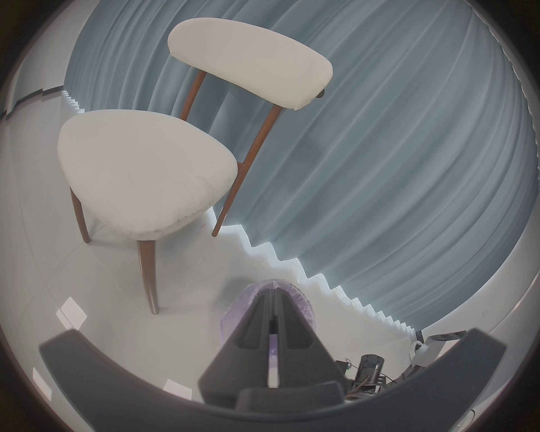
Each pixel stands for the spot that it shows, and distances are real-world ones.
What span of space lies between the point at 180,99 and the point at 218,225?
0.57m

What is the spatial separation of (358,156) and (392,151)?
13.4 cm

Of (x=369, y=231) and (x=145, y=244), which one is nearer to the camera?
(x=145, y=244)

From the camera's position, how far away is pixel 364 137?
1.535ft

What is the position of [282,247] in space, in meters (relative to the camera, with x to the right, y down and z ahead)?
(0.065, 0.167, 0.763)

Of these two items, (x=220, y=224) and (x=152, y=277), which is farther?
(x=220, y=224)

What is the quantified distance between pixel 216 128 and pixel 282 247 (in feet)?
2.06

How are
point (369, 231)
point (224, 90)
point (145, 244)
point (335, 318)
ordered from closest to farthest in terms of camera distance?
point (145, 244) < point (224, 90) < point (369, 231) < point (335, 318)

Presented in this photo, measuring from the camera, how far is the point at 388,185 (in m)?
0.52

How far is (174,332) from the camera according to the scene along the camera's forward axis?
0.33m

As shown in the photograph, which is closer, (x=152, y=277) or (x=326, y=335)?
(x=152, y=277)

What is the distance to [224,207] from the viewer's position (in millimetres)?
580

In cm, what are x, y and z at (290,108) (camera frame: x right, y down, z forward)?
(4.8, -25.1, 28.9)

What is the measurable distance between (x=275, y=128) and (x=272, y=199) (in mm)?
302

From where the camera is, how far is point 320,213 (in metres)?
0.61

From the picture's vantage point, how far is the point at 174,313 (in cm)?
37.1

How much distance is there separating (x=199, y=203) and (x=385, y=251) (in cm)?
85.5

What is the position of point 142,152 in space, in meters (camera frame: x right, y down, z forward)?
(-0.208, -0.103, 0.177)

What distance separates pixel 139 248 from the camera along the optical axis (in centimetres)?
17.0

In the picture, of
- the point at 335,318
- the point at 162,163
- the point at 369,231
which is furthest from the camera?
the point at 335,318

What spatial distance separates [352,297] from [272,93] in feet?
3.85

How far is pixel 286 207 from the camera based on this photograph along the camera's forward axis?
1.934ft

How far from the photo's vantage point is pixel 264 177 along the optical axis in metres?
0.63
